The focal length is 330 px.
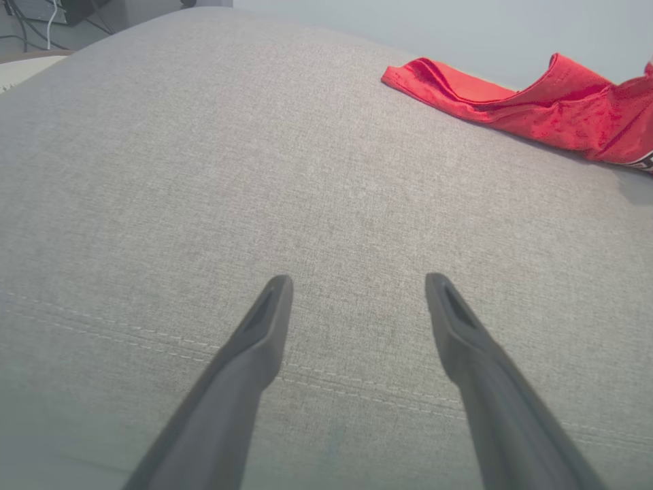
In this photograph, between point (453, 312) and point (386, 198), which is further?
point (386, 198)

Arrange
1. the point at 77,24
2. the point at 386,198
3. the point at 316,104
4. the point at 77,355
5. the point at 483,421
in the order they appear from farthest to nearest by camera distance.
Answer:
the point at 77,24 → the point at 316,104 → the point at 386,198 → the point at 77,355 → the point at 483,421

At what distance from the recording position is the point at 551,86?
10.18 inches

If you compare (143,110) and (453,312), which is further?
(143,110)

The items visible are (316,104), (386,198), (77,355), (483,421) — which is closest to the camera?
(483,421)

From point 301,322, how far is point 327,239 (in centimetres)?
4.9

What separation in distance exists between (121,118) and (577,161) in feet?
1.222

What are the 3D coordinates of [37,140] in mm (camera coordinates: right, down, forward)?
(-178, -64, 217)

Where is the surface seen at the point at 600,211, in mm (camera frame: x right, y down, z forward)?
(216, -26, 242)

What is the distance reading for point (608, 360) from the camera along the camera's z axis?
17.9 centimetres

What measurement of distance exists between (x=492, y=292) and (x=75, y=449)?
23.1 centimetres

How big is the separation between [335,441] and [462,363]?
12.1 cm

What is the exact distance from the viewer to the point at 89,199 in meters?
0.194

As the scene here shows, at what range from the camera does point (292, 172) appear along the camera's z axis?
0.220m

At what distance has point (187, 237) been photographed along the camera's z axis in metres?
0.187

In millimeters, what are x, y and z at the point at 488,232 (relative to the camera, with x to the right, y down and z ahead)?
(107, -8, 212)

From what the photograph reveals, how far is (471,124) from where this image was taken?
0.290 metres

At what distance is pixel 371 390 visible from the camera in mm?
166

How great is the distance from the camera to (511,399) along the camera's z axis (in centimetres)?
5.9

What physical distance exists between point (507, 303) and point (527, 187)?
0.109 m

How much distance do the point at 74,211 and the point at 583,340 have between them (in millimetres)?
295

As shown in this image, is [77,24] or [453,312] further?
[77,24]

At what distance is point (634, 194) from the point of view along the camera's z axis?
26.8 cm
